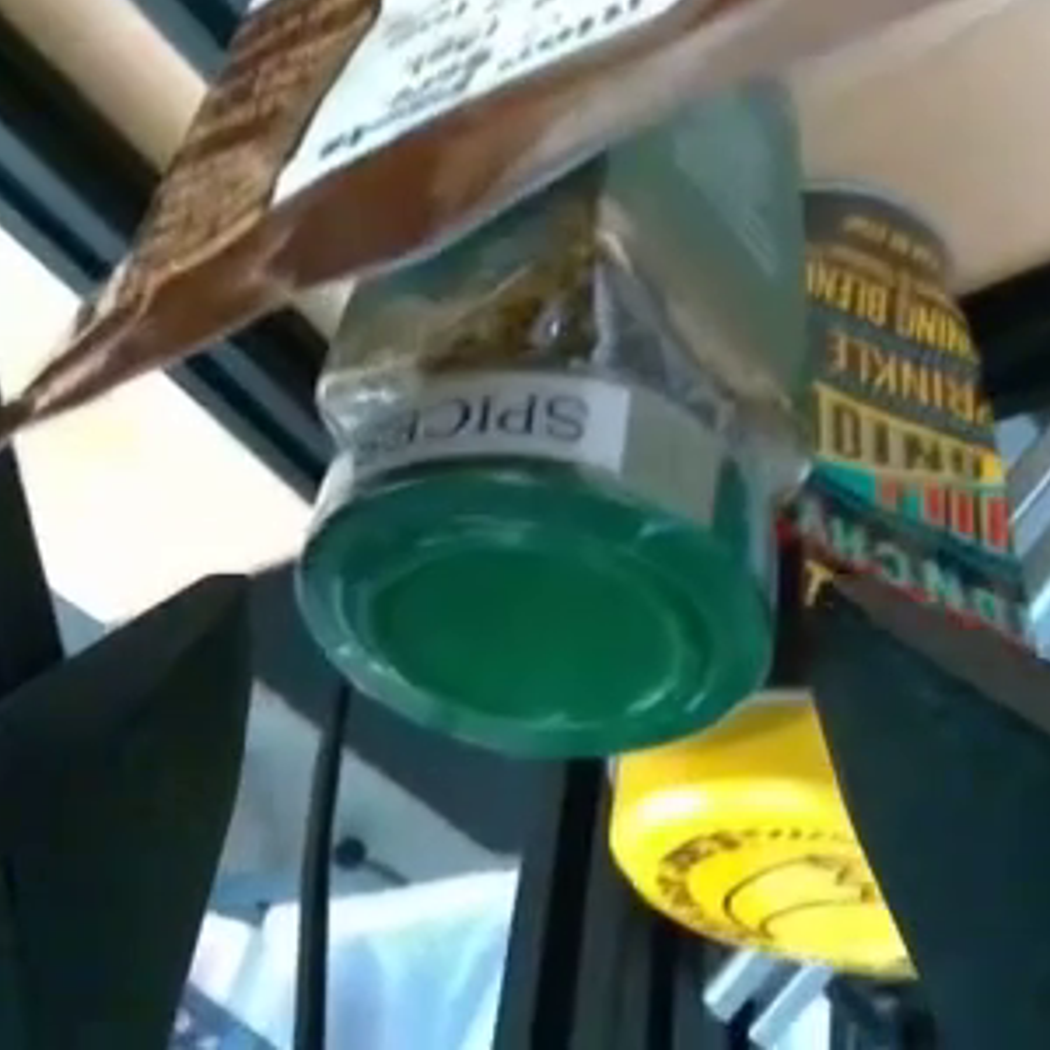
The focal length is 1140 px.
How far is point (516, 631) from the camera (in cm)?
10.6
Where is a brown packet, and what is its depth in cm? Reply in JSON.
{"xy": [379, 124], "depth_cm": 8.0}
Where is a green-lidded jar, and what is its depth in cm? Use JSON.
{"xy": [568, 362], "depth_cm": 10.1}
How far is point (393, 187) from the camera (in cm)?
7.6
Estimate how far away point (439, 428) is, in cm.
10.0
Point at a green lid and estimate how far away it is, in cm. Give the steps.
Position in the image: (530, 607)
Edges: (302, 607), (764, 607)
Span in pixels = 764 - 302 = 462 px
Real span ~ 4.2 cm
Depth = focal length * real span / span in pixels = 1140 * 4.2 / 462 = 10.4 cm
